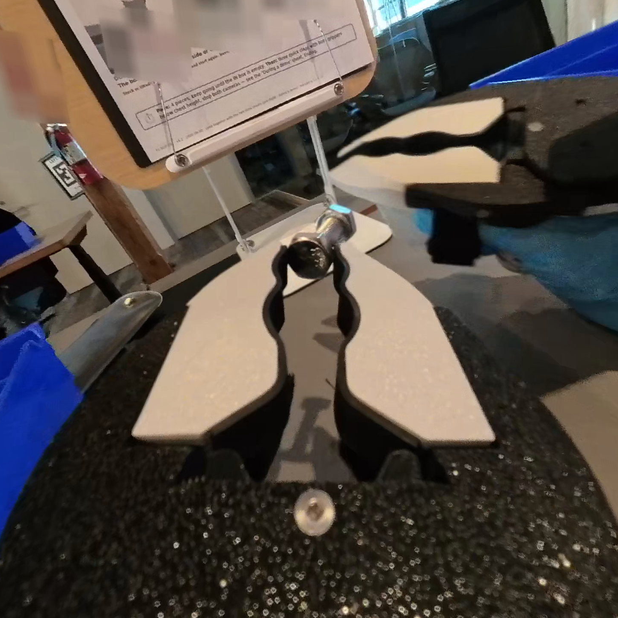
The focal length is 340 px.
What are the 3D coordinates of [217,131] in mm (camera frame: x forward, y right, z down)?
(347, -99, -191)

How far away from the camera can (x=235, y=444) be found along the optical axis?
0.070 metres

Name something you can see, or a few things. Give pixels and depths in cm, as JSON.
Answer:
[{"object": "grey tabletop", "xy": [611, 462], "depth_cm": 15.6}, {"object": "steel bolt", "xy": [322, 239], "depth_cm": 12.4}]

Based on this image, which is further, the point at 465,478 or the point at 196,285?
the point at 196,285

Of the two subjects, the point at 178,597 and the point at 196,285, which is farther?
the point at 196,285

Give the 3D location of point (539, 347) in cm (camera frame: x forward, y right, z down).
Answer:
(20.9, 13.7, 2.1)

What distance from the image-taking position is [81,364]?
1.248 ft

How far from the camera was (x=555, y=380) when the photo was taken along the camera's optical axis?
191mm

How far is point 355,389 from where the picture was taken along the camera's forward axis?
74 mm

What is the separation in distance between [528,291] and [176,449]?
259 millimetres

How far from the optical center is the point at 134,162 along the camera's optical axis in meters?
0.332

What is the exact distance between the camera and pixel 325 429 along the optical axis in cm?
22.2

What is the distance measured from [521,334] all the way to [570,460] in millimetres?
181

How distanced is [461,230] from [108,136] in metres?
0.335

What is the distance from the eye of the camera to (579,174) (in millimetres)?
132

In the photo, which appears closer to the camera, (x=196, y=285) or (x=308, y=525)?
(x=308, y=525)

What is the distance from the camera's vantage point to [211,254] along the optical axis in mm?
556

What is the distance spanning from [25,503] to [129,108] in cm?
36.6
